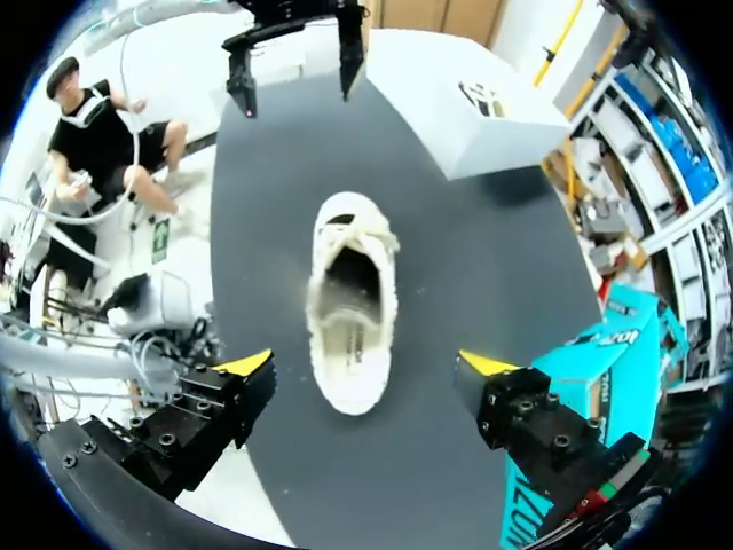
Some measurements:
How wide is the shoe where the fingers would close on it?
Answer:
roughly 0.08 meters
